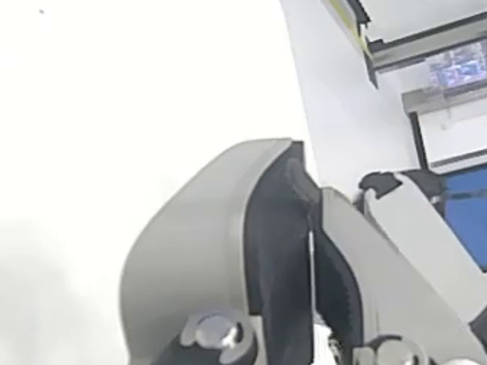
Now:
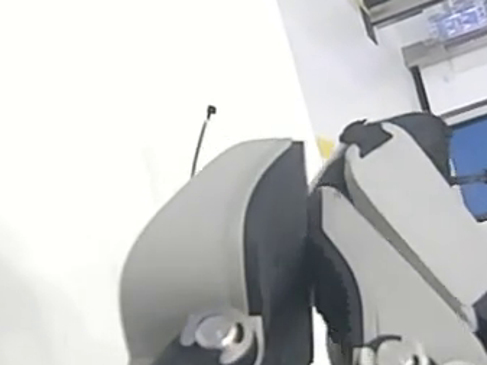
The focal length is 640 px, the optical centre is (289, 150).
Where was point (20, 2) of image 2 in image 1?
[59, 47]
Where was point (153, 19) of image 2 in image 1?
[176, 65]
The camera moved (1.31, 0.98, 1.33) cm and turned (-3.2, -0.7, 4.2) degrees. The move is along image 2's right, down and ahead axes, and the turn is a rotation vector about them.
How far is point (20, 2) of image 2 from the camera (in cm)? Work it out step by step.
Match in image 1: (59, 47)
Lens distortion: small
With the camera's turn undone = (59, 47) rotated by (3.2, 0.7, -4.2) degrees = (57, 28)
Disparity in x = 57 - 20 = 37 px
Pixels from centre = 57 - 289 = -232 px
Depth = (focal length * move right - pixels from centre * move ahead) / disparity = (640 * 1.31 - (-232) * 1.33) / 37 = (838.4 - (-308.56)) / 37 = 1146.96 / 37 = 31.0 cm
